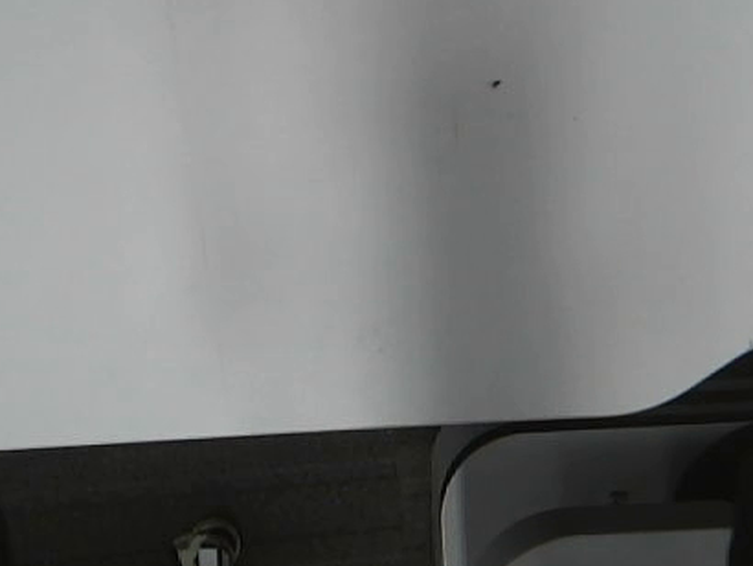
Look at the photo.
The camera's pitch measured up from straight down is 8 deg.
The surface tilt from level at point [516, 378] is 0 deg.
